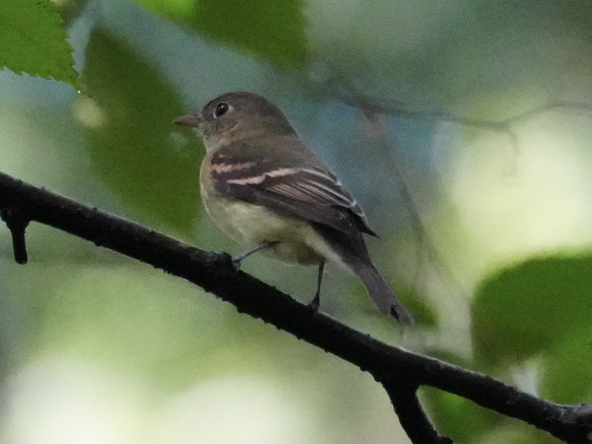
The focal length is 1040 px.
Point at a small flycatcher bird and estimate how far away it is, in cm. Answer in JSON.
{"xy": [281, 193], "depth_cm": 42.4}
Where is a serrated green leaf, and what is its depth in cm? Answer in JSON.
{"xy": [139, 136], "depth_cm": 42.8}
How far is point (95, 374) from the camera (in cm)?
48.2
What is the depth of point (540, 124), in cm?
50.4
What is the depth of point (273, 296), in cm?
35.6
